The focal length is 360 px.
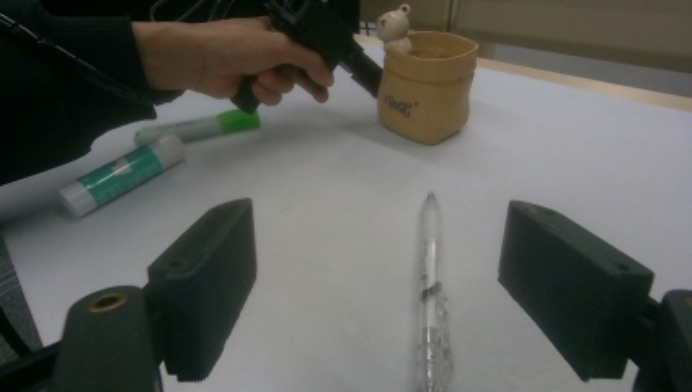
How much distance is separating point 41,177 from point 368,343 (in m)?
0.328

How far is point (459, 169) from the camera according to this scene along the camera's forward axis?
0.292 metres

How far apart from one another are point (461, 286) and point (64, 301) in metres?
0.233

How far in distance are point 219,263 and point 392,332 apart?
135mm

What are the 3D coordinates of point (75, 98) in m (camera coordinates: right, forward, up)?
(-0.191, 0.249, 0.069)

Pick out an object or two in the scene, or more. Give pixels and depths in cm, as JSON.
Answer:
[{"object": "pen", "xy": [430, 276], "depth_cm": 20.5}, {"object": "green-and-white glue stick", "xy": [123, 175], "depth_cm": 27.8}, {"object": "green-capped marker", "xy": [199, 126], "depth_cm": 35.1}]

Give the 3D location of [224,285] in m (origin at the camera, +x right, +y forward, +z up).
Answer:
(-0.025, 0.073, -0.018)

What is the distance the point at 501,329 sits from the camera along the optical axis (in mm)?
181

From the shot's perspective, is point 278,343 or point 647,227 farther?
point 647,227

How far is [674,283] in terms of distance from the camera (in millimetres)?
197

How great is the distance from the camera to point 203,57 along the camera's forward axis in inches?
10.62

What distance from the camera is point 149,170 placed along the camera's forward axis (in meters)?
0.294

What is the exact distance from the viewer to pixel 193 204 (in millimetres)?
273

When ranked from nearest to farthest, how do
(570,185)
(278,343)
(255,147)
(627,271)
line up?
(627,271)
(278,343)
(570,185)
(255,147)

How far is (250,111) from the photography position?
1.037 ft

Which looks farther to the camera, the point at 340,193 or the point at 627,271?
the point at 340,193

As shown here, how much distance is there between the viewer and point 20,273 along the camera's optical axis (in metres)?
0.227

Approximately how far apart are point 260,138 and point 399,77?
145 millimetres
